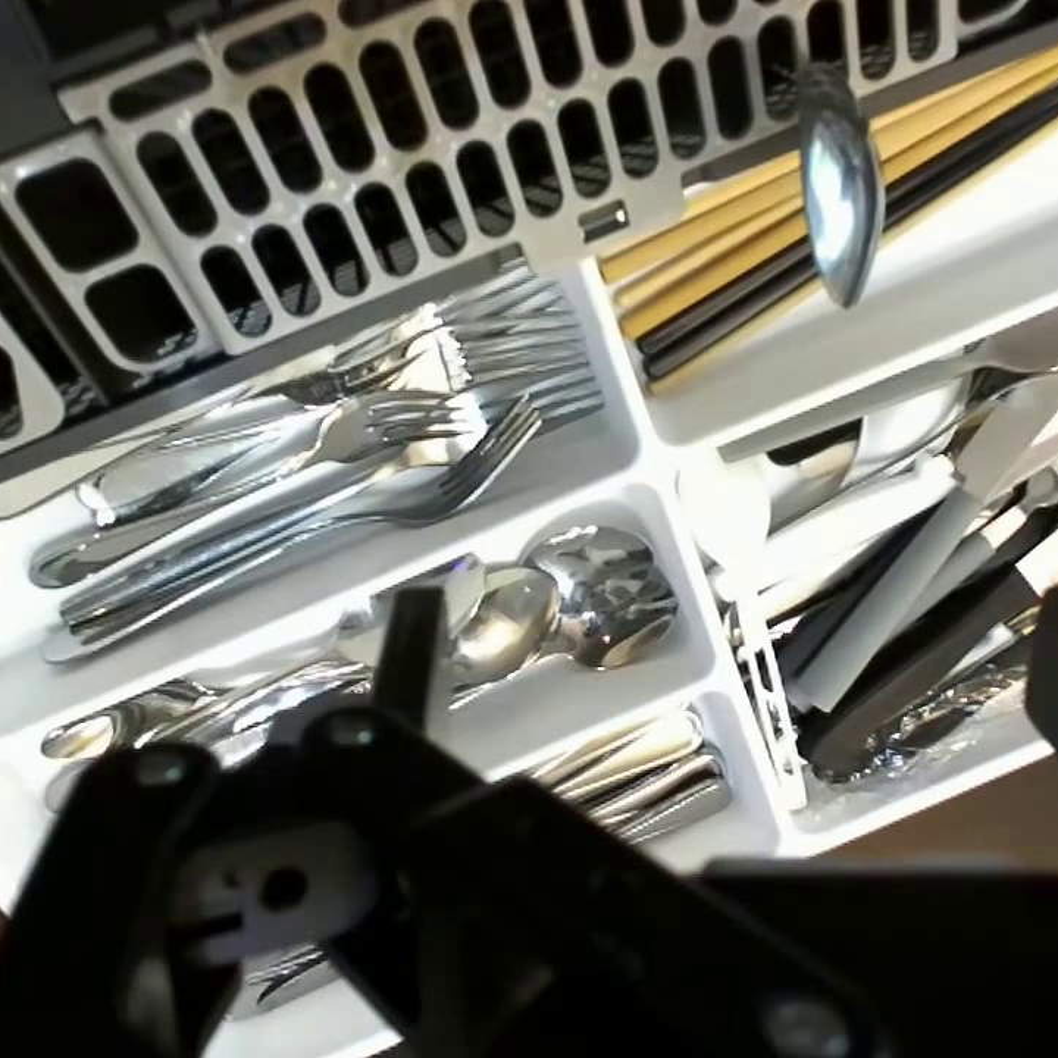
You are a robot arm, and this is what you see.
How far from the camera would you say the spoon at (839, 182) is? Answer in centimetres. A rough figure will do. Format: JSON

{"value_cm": 22}

